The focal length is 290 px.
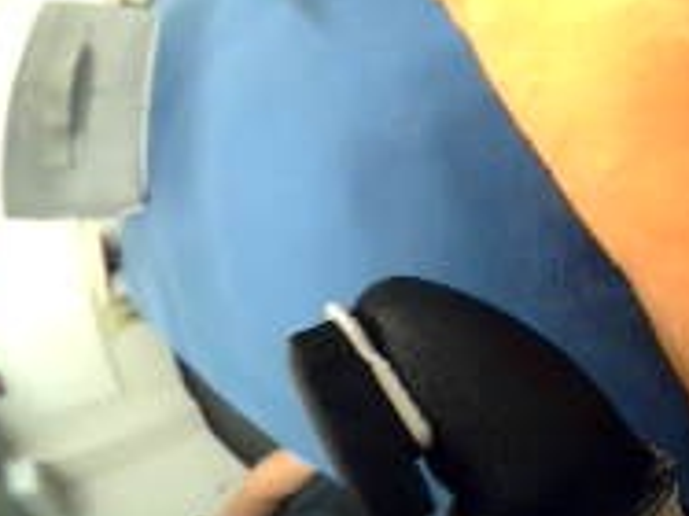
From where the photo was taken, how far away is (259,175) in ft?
0.371

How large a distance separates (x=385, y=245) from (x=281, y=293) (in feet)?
0.186

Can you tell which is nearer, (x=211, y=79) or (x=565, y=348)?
(x=565, y=348)

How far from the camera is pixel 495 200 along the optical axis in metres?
0.059

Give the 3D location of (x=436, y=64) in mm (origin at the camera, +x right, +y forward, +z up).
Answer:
(23, 57, 47)

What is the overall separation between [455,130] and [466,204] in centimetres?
1.8

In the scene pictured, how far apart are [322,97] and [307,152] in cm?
2.0

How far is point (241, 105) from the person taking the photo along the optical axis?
0.374 feet

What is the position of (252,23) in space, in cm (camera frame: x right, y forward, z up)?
(-4.5, 9.9, 10.6)

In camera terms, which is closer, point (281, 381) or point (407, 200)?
point (407, 200)

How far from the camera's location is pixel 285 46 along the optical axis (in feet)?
0.290

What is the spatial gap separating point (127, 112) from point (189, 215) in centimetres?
16.2

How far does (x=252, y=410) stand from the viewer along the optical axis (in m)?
0.181

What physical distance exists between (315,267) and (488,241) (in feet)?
0.195

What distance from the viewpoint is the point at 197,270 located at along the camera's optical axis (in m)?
0.182

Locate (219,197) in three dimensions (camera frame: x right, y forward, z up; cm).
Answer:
(-6.6, 14.1, 2.9)

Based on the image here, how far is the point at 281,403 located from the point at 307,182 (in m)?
0.119

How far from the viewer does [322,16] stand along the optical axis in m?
0.074

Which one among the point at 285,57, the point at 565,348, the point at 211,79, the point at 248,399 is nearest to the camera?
the point at 565,348

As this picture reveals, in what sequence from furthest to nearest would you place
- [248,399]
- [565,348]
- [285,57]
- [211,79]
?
[248,399] > [211,79] > [285,57] > [565,348]

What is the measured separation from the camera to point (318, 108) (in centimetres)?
8.5

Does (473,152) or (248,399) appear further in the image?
(248,399)

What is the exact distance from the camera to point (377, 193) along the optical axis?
78mm
